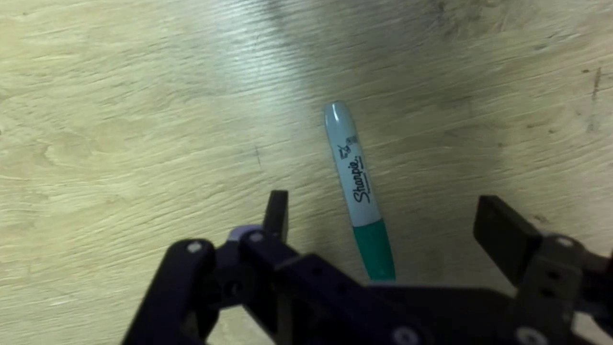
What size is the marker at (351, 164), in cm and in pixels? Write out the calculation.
Real size: about 13.1 cm
Endpoints: (334, 102), (383, 279)
Apparent size = sqrt((383 - 334)^2 + (279 - 102)^2) = 184 px
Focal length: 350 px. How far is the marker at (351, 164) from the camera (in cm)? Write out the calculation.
Distance = focal length * real size / apparent size = 350 * 13.1 / 184 = 24.9 cm
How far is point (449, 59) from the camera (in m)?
0.245
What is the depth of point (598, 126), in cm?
24.6
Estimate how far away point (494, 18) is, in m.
0.241
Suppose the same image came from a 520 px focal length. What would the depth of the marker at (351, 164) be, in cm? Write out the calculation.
Distance = focal length * real size / apparent size = 520 * 13.1 / 184 = 37.0 cm
